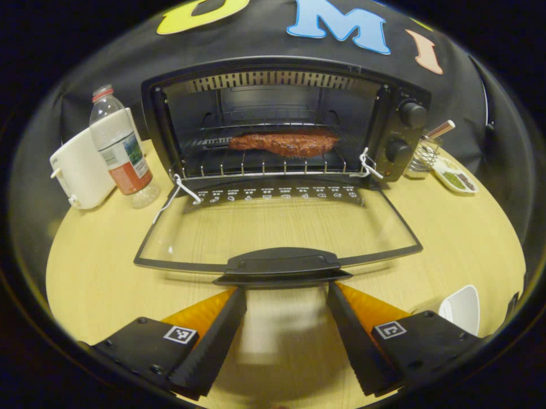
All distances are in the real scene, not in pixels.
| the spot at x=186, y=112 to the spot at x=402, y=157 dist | 31.7 cm |
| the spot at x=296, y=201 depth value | 25.0 cm |
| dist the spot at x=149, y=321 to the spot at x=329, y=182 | 27.4 cm |
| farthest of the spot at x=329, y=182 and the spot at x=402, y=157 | the spot at x=329, y=182 |
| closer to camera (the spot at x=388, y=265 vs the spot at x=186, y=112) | the spot at x=388, y=265 |
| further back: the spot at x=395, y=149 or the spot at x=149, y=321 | the spot at x=395, y=149 |
